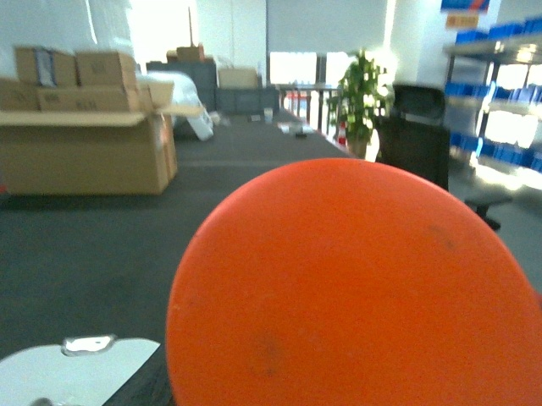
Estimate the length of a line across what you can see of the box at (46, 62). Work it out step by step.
Real size ~ 10.2 cm
Opposite edges: (46, 48), (46, 85)
Size in the image = 85 - 48 = 37 px
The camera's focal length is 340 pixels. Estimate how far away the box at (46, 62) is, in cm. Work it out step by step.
Depth = focal length * real size / size in the image = 340 * 10.2 / 37 = 93.7 cm
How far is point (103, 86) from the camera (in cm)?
97.8
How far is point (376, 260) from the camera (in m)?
0.064
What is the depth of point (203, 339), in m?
0.061
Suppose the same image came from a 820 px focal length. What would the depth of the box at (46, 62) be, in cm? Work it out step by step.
Depth = focal length * real size / size in the image = 820 * 10.2 / 37 = 226.1 cm
